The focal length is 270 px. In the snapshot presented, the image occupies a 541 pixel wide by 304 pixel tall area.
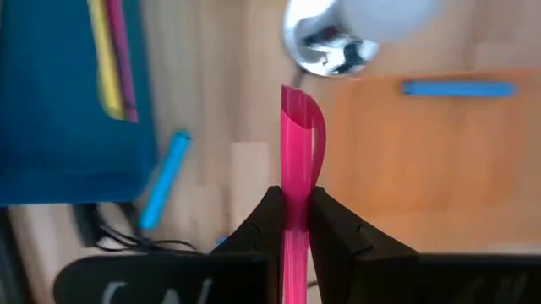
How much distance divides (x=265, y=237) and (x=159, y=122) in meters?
0.262

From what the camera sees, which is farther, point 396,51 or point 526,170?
point 526,170

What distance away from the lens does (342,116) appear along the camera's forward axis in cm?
30.6

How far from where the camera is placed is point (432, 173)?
0.334 meters

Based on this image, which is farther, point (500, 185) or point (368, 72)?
point (500, 185)

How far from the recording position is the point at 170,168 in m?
0.293

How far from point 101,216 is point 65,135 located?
0.095 metres

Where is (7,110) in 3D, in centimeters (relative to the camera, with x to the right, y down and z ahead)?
(-27.2, -4.5, 27.7)

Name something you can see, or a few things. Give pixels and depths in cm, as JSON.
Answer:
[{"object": "magenta marker", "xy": [297, 144], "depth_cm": 9.3}]

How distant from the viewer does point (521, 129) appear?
1.073ft

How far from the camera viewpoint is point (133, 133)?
294 mm

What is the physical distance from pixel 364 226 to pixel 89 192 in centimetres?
26.5

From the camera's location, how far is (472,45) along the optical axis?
294 millimetres

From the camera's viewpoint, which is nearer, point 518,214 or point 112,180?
point 112,180

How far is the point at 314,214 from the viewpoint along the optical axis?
88 millimetres

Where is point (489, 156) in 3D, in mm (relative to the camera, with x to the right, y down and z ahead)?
(268, 3, 334)

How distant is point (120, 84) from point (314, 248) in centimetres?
26.6

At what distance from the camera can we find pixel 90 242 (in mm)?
283
